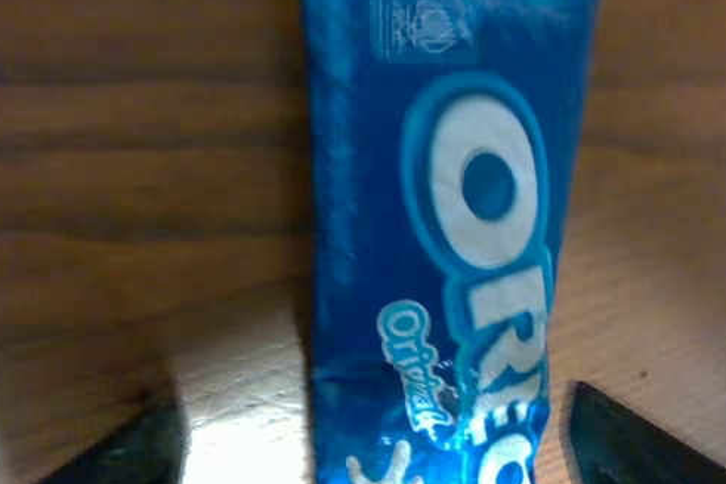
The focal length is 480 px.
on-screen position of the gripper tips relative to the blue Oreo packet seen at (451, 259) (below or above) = Below.
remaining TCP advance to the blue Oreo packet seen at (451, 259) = 0.3 in.
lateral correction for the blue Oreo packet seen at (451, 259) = Right.
